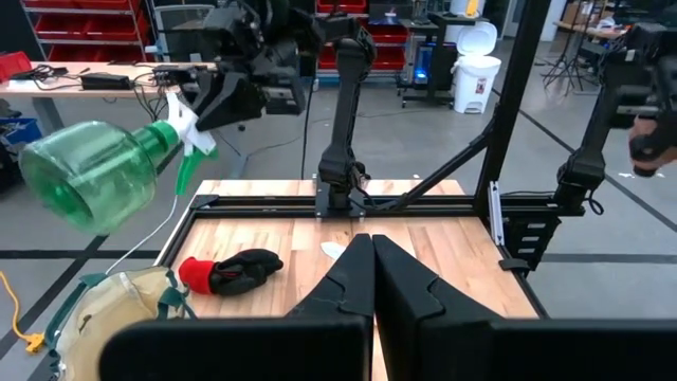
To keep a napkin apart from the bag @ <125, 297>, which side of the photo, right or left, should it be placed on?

Right

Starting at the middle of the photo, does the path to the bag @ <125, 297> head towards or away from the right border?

Away from

